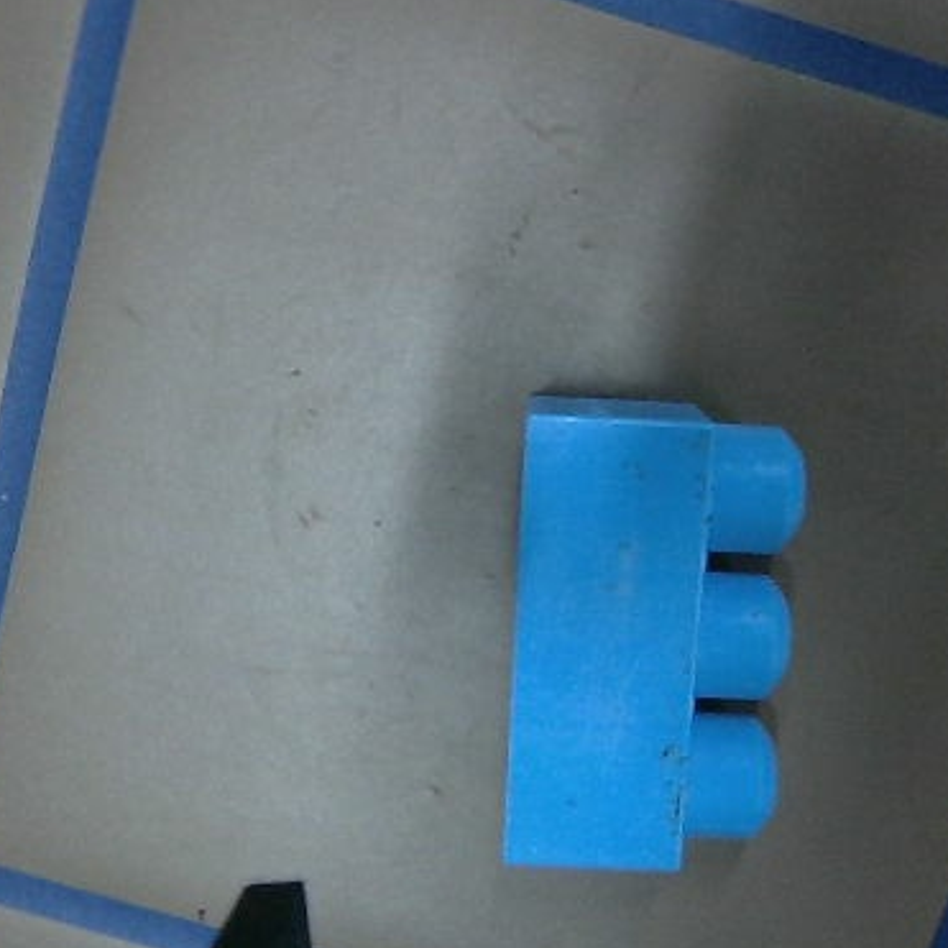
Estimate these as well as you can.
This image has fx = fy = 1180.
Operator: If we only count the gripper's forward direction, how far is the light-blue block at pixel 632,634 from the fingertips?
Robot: 67 millimeters
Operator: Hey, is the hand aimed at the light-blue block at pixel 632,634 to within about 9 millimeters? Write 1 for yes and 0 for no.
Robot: 0
